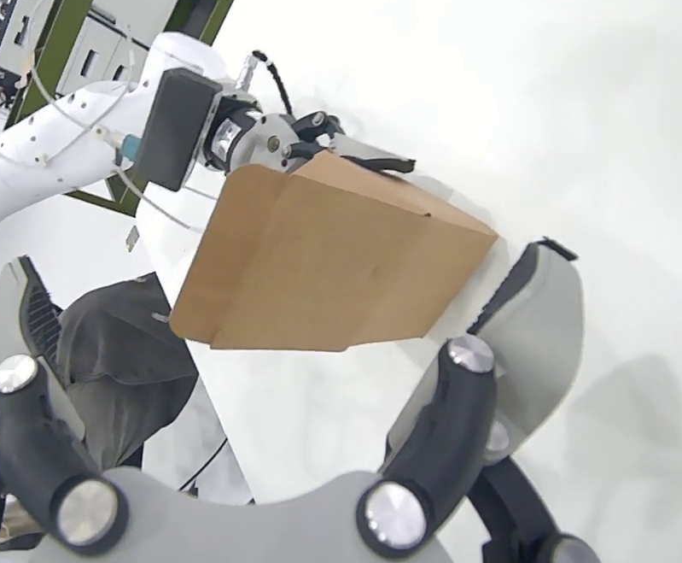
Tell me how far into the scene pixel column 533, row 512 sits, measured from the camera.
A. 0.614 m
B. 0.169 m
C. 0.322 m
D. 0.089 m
D. 0.089 m
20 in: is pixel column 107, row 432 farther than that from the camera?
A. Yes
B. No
A. Yes
